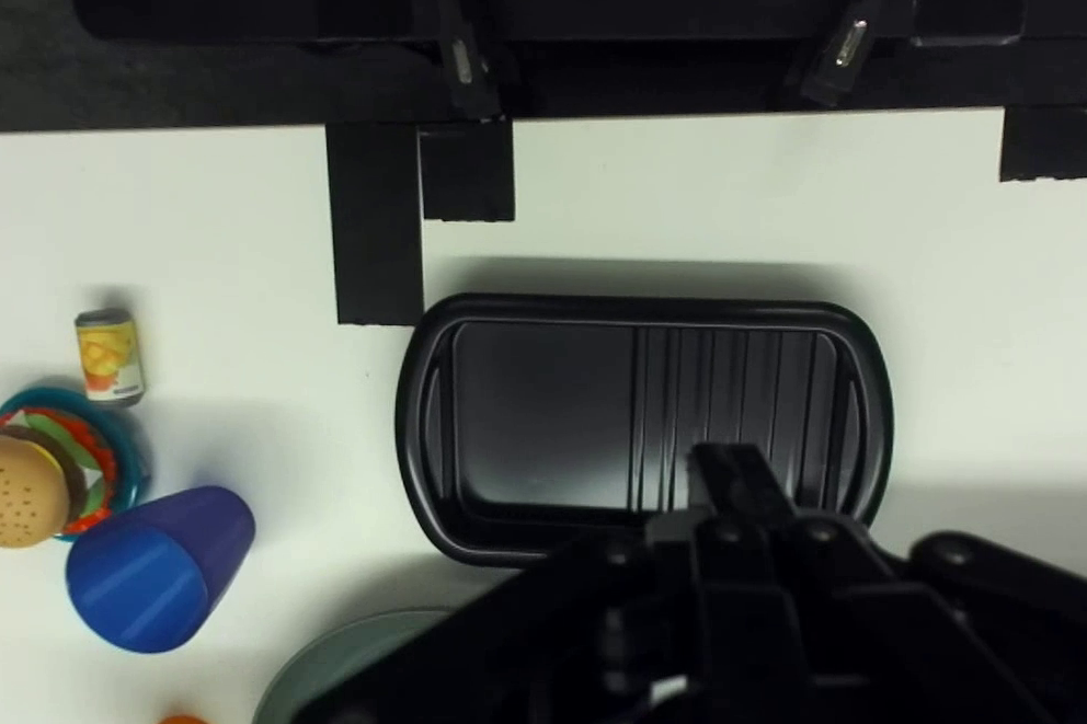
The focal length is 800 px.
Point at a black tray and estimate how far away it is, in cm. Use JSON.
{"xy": [564, 390], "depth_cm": 45.0}
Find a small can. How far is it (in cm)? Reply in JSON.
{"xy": [106, 333], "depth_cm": 45.4}
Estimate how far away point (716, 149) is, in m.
0.410
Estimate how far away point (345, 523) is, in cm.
48.8
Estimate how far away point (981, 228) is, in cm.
40.5
